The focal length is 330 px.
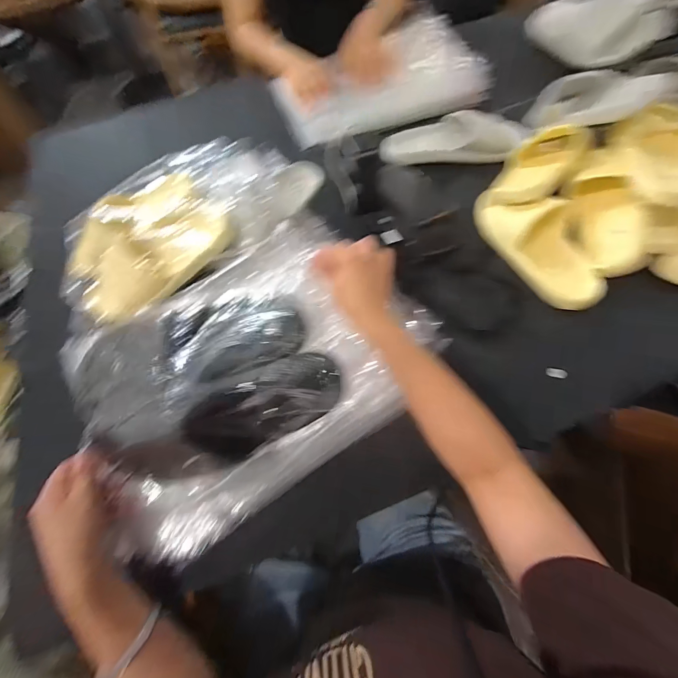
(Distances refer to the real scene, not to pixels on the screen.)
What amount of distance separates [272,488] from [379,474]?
304mm

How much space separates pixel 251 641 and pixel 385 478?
0.332 m

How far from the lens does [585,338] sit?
0.509 m

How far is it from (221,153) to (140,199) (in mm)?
154

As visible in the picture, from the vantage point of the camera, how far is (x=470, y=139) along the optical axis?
0.620 m

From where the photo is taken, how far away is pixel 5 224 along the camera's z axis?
873mm

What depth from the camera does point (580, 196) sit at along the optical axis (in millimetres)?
513

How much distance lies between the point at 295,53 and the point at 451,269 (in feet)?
2.477

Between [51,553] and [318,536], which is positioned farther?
[318,536]

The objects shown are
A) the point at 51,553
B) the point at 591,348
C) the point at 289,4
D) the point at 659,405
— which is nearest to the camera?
the point at 51,553

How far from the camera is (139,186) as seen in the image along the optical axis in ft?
1.770

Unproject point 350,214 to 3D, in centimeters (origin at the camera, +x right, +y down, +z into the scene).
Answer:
(2.0, -21.1, 56.8)

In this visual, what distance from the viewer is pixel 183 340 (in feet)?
1.212

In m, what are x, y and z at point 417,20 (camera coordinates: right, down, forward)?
(0.178, -0.721, 0.758)

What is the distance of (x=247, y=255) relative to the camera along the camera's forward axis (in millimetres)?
513

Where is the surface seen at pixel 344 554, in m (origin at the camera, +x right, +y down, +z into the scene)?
(0.010, 0.390, 0.606)

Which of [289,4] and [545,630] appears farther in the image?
[289,4]

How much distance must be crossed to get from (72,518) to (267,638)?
38.7 cm

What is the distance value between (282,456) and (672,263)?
0.627 meters

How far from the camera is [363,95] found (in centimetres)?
78.7

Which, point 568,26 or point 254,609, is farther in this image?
point 568,26

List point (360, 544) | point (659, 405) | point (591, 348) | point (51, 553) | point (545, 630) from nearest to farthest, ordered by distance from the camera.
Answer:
point (545, 630) → point (51, 553) → point (591, 348) → point (360, 544) → point (659, 405)

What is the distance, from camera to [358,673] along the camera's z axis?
267 millimetres
